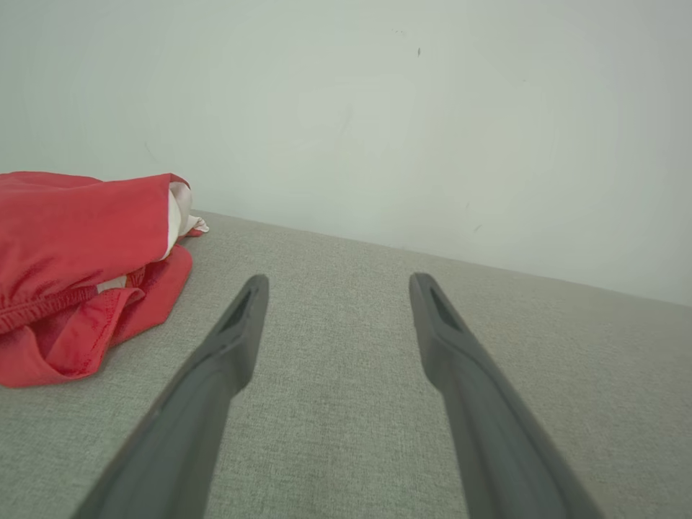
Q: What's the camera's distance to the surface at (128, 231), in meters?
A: 0.264 m.
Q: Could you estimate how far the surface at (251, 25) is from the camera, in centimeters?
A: 51.4 cm.
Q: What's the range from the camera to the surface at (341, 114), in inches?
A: 22.2 in.
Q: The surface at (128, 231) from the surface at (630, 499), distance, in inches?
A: 15.6 in.
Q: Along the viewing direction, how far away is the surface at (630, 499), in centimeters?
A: 21.5 cm.
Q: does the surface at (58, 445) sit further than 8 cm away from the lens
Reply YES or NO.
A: YES.
